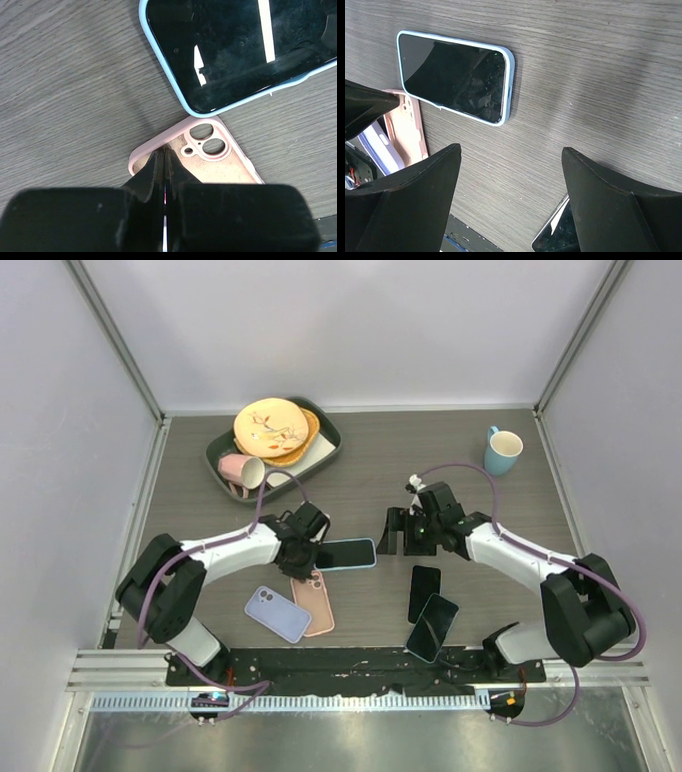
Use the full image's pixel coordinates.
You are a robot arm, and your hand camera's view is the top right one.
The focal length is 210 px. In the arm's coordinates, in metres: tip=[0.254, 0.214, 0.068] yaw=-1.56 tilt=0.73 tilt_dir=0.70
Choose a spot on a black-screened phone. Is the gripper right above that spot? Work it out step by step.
Black-screened phone: at (453, 76)
Going straight down, the gripper lands at: (540, 128)
Gap right in the picture ~ -0.092 m
Gap up in the picture ~ 0.044 m
Picture right, in the arm's axes = (cos(yaw), sin(yaw)) = (cos(-1.56), sin(-1.56)) = (0.011, -1.000)
Picture up, in the arm's axes = (-sin(yaw), cos(yaw)) = (1.000, 0.011)
Move = gap right * picture right + gap up * picture up = -0.092 * (0.011, -1.000) + 0.044 * (1.000, 0.011) = (0.043, 0.092) m
Target = tip + move = (0.254, 0.214) + (0.043, 0.092) = (0.297, 0.306) m
Length of the move = sqrt(0.043**2 + 0.092**2) = 0.102 m
Lined up (within 0.02 m)? 0.102 >= 0.02, so no
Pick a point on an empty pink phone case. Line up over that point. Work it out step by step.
Empty pink phone case: at (403, 128)
Going straight down, the gripper lands at: (540, 128)
Gap right in the picture ~ -0.215 m
Gap up in the picture ~ -0.040 m
Picture right, in the arm's axes = (cos(yaw), sin(yaw)) = (cos(-1.56), sin(-1.56)) = (0.011, -1.000)
Picture up, in the arm's axes = (-sin(yaw), cos(yaw)) = (1.000, 0.011)
Move = gap right * picture right + gap up * picture up = -0.215 * (0.011, -1.000) + (-0.040) * (1.000, 0.011) = (-0.042, 0.215) m
Target = tip + move = (0.254, 0.214) + (-0.042, 0.215) = (0.212, 0.429) m
Length of the move = sqrt((-0.042)**2 + 0.215**2) = 0.219 m
Lined up already (within 0.02 m)? 0.219 >= 0.02, so no
